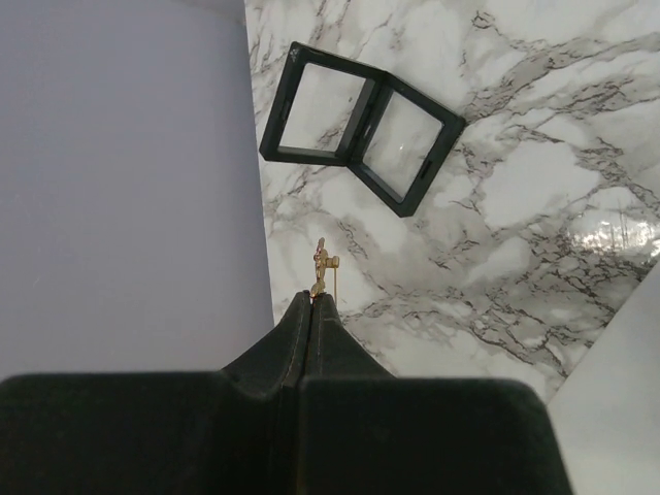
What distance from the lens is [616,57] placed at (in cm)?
17.3

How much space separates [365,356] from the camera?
88 millimetres

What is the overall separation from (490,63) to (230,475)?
23.6 cm

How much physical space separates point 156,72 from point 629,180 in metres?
0.40

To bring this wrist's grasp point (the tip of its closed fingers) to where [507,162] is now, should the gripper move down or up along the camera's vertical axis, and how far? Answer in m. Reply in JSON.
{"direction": "up", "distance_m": 0.066}

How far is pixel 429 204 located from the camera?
25.3 centimetres

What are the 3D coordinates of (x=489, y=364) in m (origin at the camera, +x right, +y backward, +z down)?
(0.089, -0.228, 0.063)

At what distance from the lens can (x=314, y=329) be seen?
0.11 metres

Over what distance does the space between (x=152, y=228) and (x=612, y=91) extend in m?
0.36

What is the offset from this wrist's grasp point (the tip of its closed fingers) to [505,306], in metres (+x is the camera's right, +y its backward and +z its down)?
(0.100, -0.069, 0.011)

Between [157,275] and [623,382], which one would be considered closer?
[623,382]

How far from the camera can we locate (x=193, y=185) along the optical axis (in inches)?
15.87

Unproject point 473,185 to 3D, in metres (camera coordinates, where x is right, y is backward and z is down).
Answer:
(0.080, -0.229, -0.038)

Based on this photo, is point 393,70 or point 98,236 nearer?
point 393,70

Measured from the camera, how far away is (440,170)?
9.64 inches

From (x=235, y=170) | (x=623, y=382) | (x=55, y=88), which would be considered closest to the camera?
(x=623, y=382)

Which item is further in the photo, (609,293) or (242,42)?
(242,42)

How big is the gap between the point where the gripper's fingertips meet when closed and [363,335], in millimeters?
166

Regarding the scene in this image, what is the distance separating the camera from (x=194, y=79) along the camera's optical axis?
0.41 m

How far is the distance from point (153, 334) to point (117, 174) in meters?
0.15

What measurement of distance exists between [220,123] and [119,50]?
109 millimetres

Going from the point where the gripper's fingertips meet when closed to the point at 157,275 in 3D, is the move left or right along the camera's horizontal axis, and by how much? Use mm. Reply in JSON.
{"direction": "left", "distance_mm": 157}

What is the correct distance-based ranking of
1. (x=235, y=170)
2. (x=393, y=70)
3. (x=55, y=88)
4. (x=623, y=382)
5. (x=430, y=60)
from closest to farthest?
(x=623, y=382) < (x=430, y=60) < (x=393, y=70) < (x=55, y=88) < (x=235, y=170)

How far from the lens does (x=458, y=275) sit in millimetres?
240

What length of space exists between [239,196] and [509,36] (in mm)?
301

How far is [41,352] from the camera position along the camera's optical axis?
0.32m

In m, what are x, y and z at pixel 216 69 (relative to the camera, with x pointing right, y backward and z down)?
(-0.125, -0.429, -0.196)
